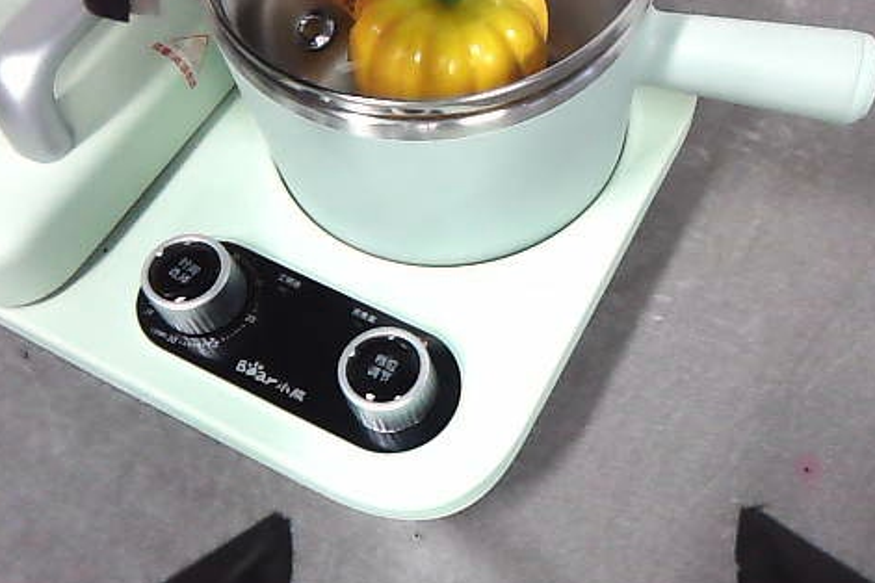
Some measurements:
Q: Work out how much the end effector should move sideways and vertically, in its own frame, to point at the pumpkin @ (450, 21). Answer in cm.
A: To center the pumpkin @ (450, 21) on the tool axis, the gripper moves 2 cm to the left and 7 cm up.
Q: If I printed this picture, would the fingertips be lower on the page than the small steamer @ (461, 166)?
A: Yes.
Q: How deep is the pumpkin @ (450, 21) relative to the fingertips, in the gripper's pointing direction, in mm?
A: Estimated 237 mm.
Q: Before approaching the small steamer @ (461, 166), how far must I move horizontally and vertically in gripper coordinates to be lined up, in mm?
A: Move the gripper 17 mm to the left and 25 mm up.
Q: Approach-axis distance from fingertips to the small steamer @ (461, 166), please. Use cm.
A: 17 cm in the pointing direction.
